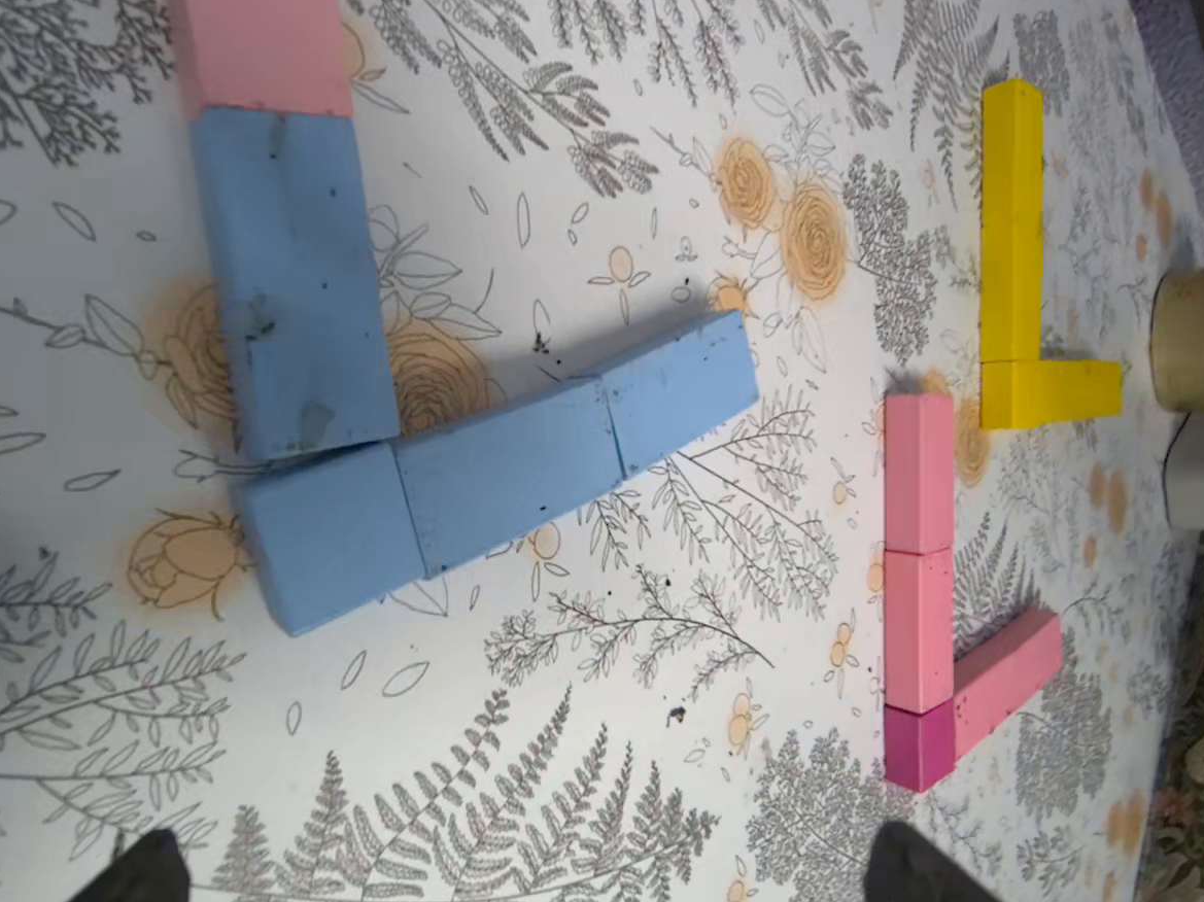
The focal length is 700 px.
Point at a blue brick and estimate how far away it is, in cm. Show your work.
Pixel: (504, 473)
Opposite edges: (489, 413), (530, 529)
Apparent size = sqrt((530 - 489)**2 + (529 - 413)**2) = 123 px
Physical size ~ 2.8 cm
Depth = focal length * physical size / apparent size = 700 * 2.8 / 123 = 15.9 cm
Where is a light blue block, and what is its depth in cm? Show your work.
Pixel: (277, 164)
Opposite edges: (218, 288), (374, 264)
Apparent size = sqrt((374 - 218)**2 + (288 - 264)**2) = 158 px
Physical size ~ 3.0 cm
Depth = focal length * physical size / apparent size = 700 * 3.0 / 158 = 13.3 cm
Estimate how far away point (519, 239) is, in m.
0.180
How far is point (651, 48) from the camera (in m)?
0.205
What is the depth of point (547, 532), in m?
0.188
